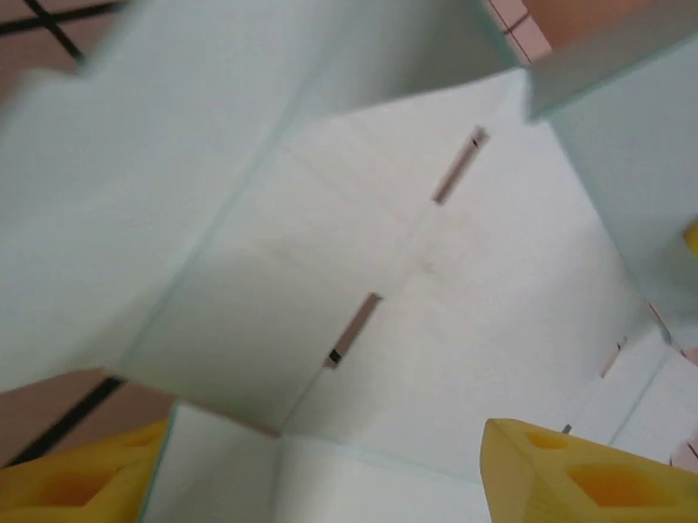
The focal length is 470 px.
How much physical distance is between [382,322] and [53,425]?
8.4cm

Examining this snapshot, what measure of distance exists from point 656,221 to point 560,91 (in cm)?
7.1

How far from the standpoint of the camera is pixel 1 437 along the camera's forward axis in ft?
0.339

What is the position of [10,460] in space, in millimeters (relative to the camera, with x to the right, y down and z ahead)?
(-77, 45, 103)

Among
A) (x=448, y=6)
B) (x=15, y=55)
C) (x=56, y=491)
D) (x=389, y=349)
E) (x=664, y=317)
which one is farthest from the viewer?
(x=664, y=317)

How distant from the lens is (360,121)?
0.087m

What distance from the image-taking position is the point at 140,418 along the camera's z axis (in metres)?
0.124

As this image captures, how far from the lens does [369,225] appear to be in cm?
9.8

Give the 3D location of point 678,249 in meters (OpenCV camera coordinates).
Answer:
(0.113, -0.004, 0.162)

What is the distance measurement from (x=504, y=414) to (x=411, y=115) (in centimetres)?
11.1

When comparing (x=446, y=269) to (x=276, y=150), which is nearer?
(x=276, y=150)

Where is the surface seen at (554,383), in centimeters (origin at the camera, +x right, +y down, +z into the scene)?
(7.6, 4.5, 17.3)

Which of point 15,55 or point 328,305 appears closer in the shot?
point 328,305

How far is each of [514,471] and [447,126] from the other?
6.9cm

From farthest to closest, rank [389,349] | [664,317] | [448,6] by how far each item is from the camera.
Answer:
[664,317], [389,349], [448,6]

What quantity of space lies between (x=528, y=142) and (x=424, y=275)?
0.140 ft

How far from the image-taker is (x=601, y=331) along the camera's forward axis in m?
0.182

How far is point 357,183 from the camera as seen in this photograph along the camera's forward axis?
9.2 centimetres

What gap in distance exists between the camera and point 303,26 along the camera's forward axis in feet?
0.234

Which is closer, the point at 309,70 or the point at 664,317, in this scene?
the point at 309,70

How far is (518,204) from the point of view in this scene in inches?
4.93

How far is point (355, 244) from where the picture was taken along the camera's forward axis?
0.097m

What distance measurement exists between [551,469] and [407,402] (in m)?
0.060
